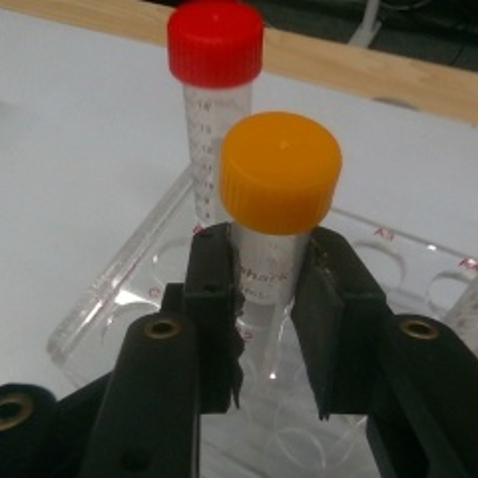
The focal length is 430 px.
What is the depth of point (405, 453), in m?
0.068
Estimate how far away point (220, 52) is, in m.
0.088
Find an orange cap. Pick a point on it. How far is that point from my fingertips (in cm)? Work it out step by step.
Where the fingertips would meet: pixel (256, 263), depth ≈ 11.2 cm
Orange cap: pixel (279, 154), depth ≈ 6.0 cm
Ahead = object depth - fingertip depth = 6.0 - 11.2 = -5.2 cm
Right of the fingertips ≈ -0.1 cm
Down from the fingertips ≈ -1.8 cm
Distance = sqrt(ahead^2 + right^2 + down^2) = sqrt((-5.2)^2 + (-0.1)^2 + (-1.8)^2) = 5.5 cm
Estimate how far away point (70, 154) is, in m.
0.255
